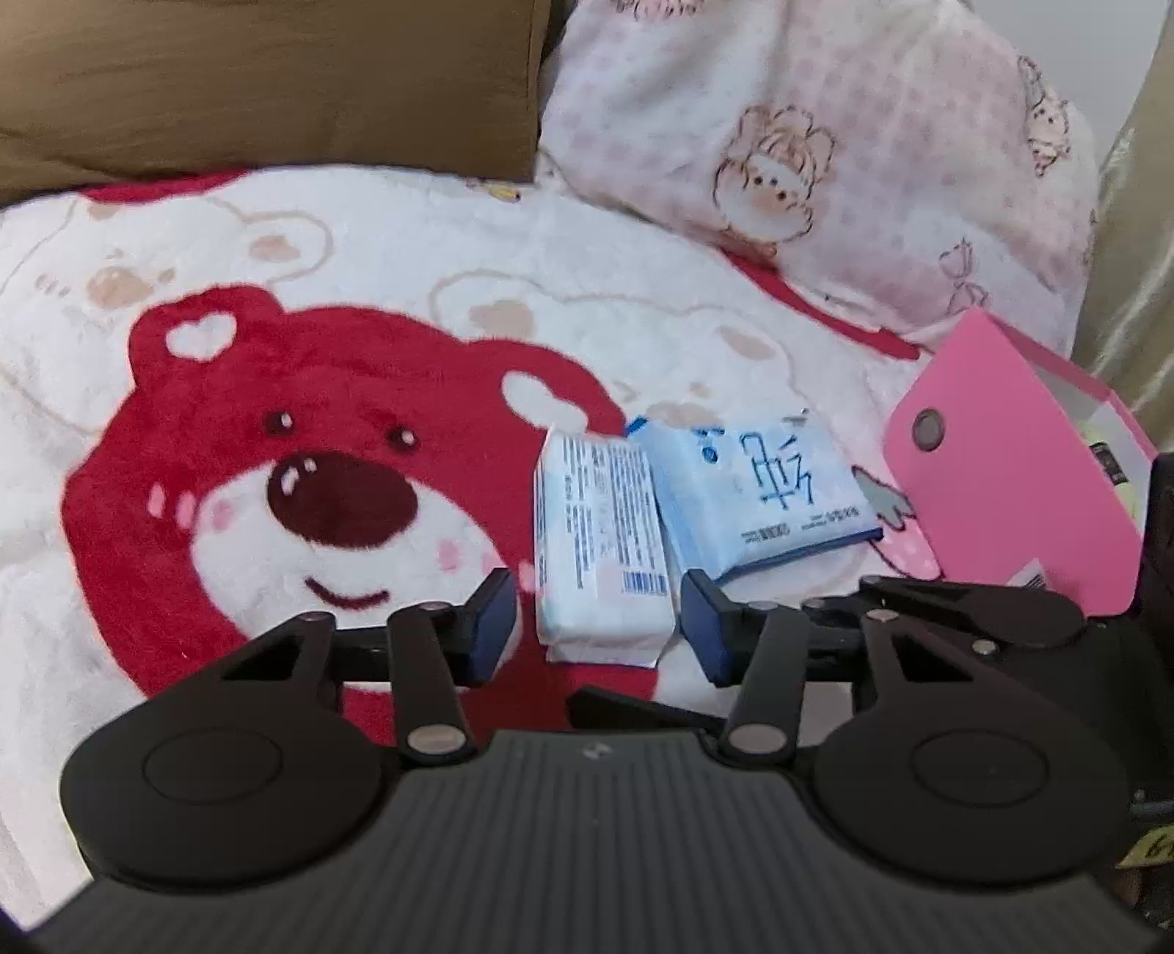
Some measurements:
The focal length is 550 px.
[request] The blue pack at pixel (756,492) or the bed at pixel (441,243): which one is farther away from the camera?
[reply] bed
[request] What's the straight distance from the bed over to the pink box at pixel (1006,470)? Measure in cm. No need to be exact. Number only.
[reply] 33
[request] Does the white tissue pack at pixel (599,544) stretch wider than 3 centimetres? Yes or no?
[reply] yes
